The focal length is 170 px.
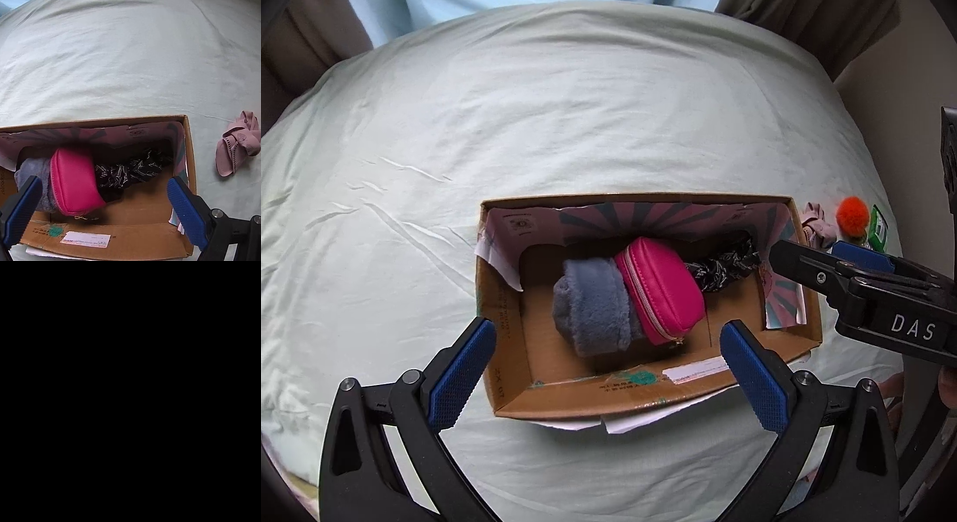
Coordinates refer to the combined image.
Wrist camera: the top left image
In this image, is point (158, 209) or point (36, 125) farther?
point (158, 209)

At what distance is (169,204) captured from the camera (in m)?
0.243

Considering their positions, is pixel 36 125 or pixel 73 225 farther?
pixel 73 225

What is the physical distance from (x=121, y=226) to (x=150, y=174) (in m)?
0.097

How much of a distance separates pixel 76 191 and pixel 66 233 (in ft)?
0.242

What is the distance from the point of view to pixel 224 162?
233 mm

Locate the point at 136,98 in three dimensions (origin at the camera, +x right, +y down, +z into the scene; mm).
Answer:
(12, -56, 293)

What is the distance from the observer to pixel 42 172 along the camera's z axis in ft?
0.706

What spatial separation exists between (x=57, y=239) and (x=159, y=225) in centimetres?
15.0

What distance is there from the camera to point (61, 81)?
31.7 centimetres

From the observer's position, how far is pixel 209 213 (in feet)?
0.247

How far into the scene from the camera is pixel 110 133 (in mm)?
210

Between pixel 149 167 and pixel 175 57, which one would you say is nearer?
pixel 149 167

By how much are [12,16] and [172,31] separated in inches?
23.89

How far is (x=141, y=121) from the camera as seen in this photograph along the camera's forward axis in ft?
0.619

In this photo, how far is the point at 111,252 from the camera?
0.519 ft

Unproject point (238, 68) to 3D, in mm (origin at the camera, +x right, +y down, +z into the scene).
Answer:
(238, -130, 286)
